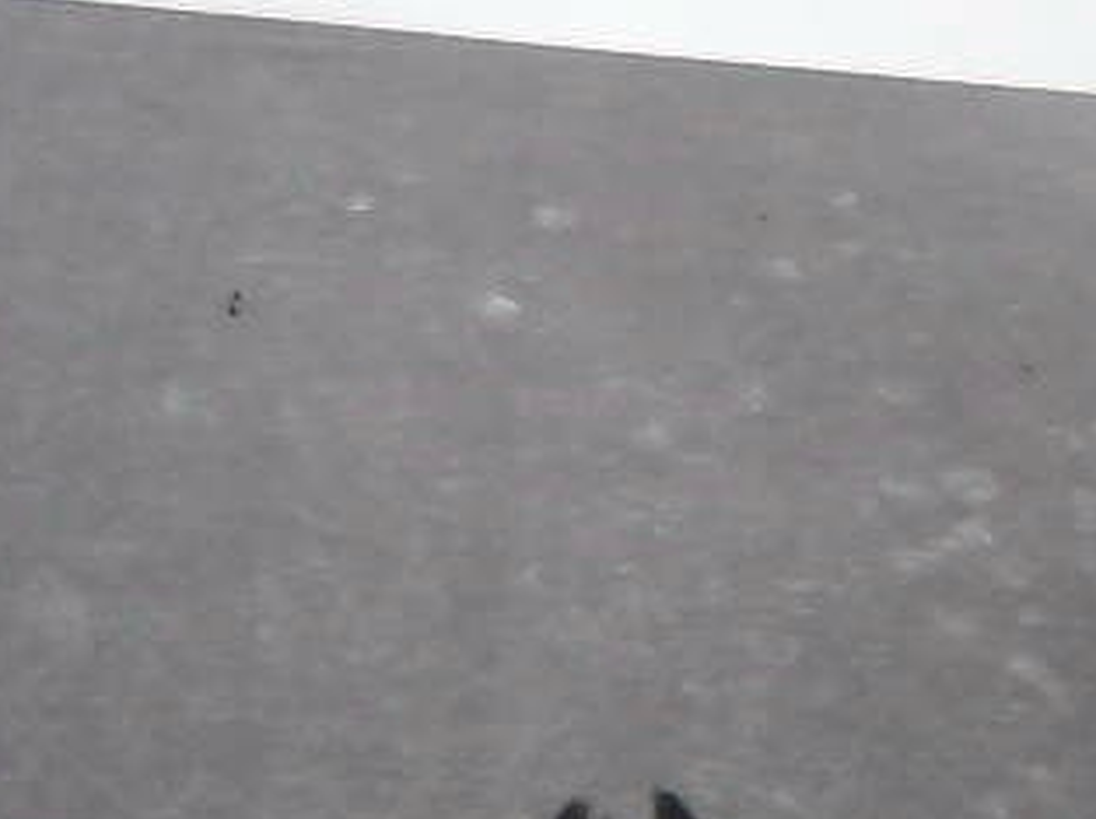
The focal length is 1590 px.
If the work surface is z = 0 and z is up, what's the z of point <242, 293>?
0.0 cm
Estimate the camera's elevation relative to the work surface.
21.1 cm
